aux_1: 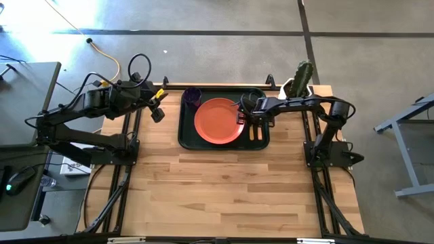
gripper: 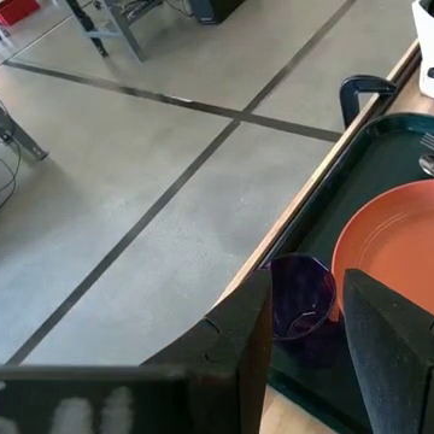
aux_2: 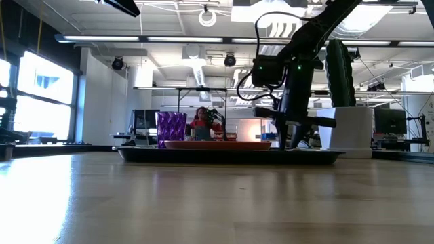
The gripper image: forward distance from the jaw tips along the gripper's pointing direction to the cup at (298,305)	288 millimeters
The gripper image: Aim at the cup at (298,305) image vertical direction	Down
